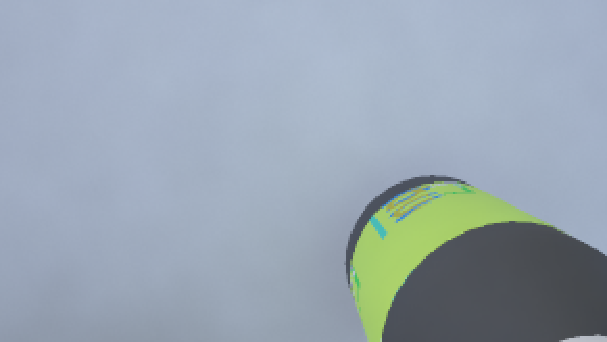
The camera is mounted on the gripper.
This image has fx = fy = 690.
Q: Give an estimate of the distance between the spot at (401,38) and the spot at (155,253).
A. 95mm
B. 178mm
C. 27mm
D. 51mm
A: A.
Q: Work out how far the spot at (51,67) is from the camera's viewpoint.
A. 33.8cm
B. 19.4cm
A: B.
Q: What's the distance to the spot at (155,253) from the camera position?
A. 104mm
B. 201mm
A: B.
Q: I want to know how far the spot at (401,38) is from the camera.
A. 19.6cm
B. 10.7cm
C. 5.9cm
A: A.
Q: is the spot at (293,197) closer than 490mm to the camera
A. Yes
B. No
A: A.
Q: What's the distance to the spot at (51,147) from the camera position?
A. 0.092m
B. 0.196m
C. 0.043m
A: B.
